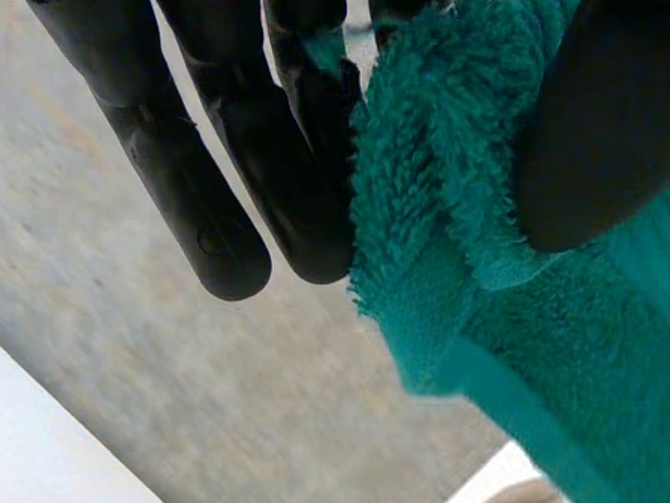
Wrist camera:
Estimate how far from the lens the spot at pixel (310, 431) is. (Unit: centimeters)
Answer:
Somewhere near 68.6 cm.
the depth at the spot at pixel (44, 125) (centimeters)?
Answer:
Approximately 68.9 cm.
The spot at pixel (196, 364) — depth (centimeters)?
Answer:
Roughly 69.0 cm.
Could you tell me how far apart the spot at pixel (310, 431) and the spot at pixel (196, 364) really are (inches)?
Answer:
Around 6.1 in.
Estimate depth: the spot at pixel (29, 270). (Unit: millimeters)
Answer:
700 mm from the camera.
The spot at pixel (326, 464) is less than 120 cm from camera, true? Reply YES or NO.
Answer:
YES
